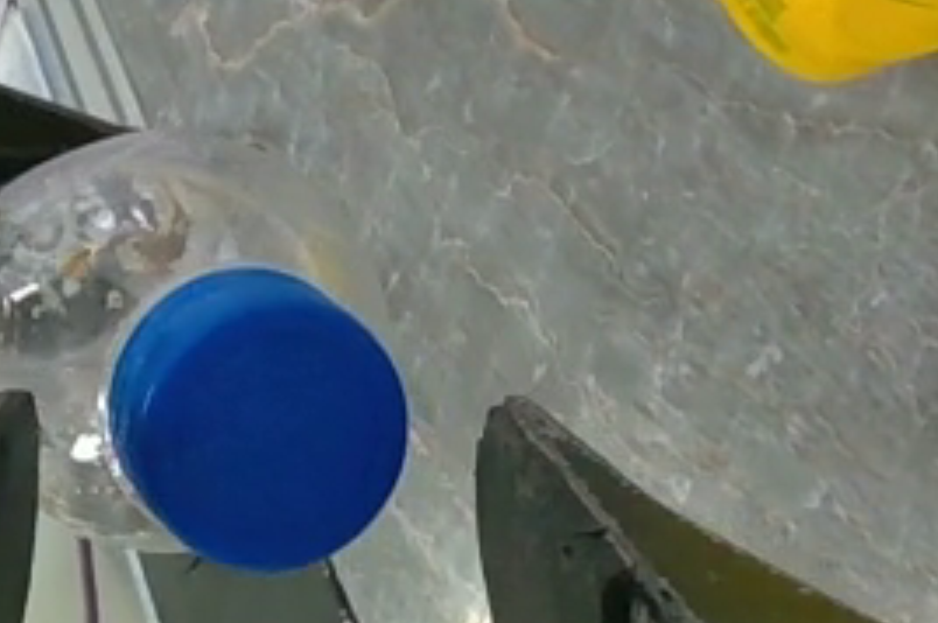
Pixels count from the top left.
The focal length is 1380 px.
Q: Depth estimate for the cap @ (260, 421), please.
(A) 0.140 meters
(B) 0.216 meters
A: A
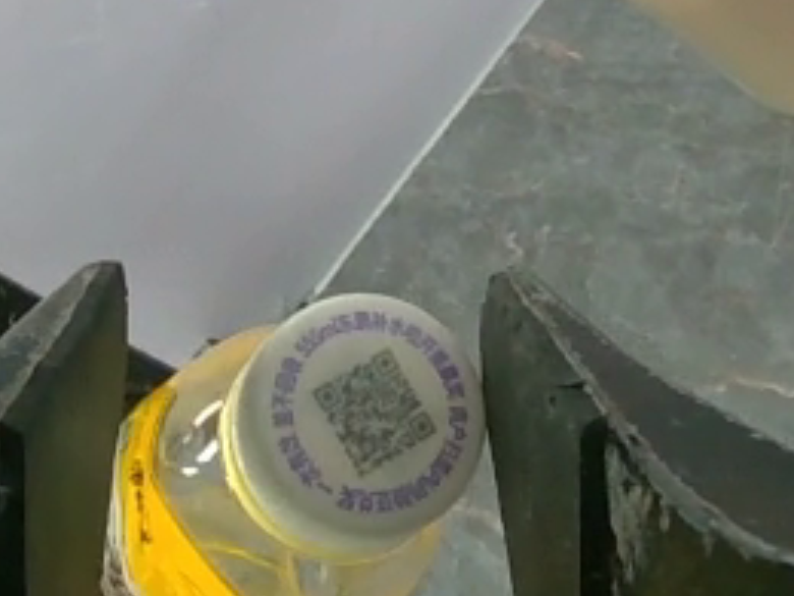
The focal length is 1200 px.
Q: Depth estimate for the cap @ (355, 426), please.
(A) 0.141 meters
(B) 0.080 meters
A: A
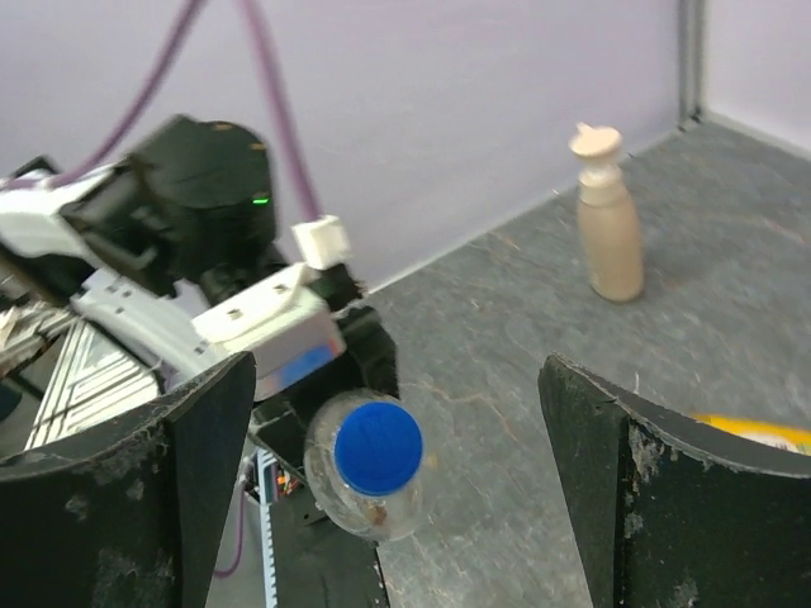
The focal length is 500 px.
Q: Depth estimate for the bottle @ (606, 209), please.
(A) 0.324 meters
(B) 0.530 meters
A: B
